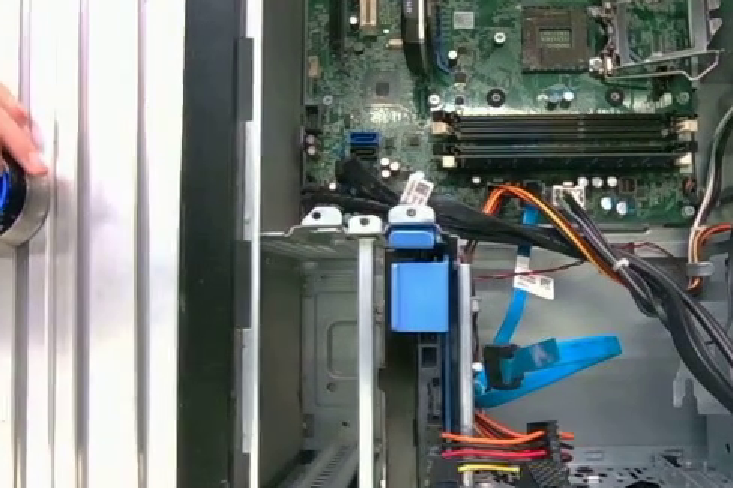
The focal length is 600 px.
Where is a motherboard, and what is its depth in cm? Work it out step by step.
Location: (530, 41)
Edges: (307, 60), (712, 60)
Apparent size = 712 - 307 = 405 px
Actual size ~ 24.7 cm
Depth = focal length * actual size / apparent size = 600 * 24.7 / 405 = 36.6 cm
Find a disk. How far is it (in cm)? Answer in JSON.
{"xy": [421, 343], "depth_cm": 23.0}
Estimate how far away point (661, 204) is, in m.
0.370
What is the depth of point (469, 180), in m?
0.367
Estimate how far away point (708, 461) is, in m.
0.364
